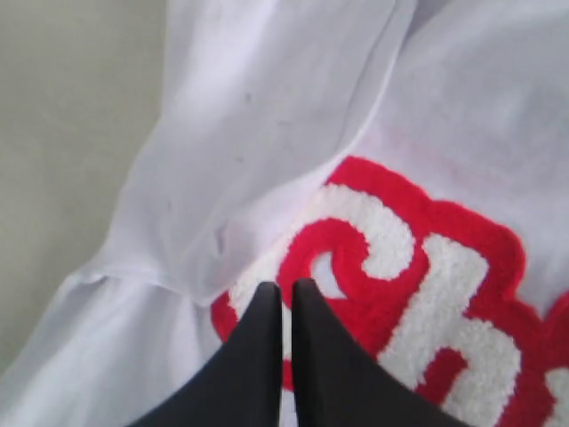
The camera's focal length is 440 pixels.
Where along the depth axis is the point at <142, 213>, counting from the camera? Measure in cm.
19.1
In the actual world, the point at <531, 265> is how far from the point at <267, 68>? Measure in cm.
12.5
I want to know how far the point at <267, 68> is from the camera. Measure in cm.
18.8
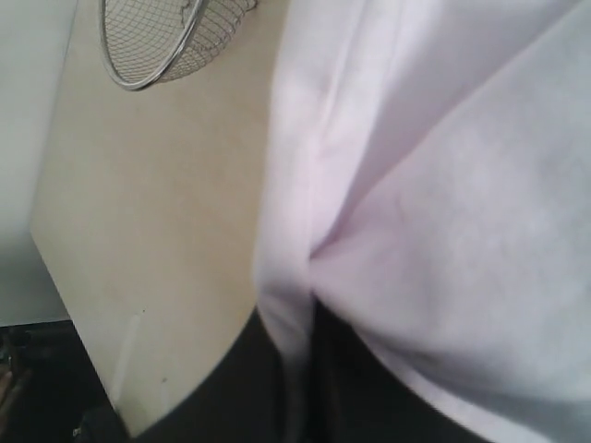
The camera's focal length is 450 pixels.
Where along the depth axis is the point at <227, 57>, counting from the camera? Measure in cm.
38.5
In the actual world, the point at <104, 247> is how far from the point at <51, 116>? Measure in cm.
33.2
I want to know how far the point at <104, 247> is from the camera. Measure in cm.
53.7
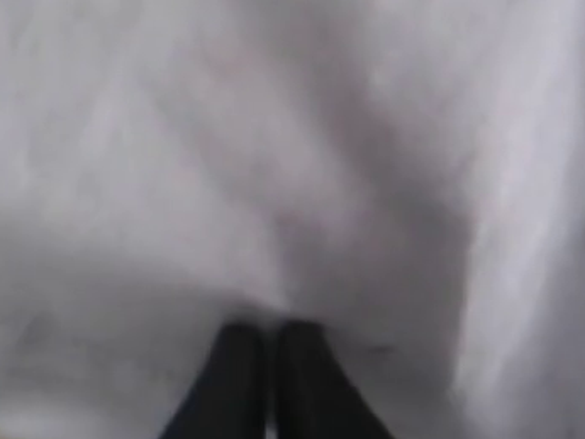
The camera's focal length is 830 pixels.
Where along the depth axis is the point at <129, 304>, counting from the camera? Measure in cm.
11.7
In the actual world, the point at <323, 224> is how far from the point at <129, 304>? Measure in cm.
3.0
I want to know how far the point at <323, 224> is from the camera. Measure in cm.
11.0
